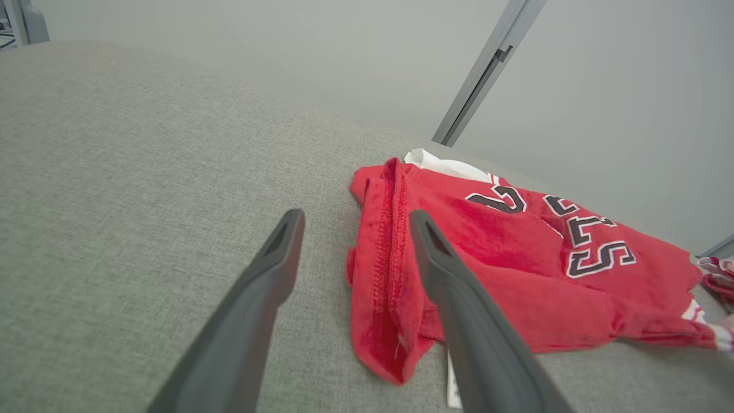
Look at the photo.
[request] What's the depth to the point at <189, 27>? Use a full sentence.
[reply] The point at <189, 27> is at a depth of 58.8 cm.
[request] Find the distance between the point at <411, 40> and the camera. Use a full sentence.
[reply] Measured from the camera, the point at <411, 40> is 59.8 cm away.
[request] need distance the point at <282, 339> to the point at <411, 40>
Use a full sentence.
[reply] The distance of the point at <282, 339> from the point at <411, 40> is about 62.7 cm.
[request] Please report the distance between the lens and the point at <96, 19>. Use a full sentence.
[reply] The depth of the point at <96, 19> is 58.4 cm.
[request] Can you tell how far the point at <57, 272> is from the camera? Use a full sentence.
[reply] The point at <57, 272> has a depth from the camera of 12.4 cm.
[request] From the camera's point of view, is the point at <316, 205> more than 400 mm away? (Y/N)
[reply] N.
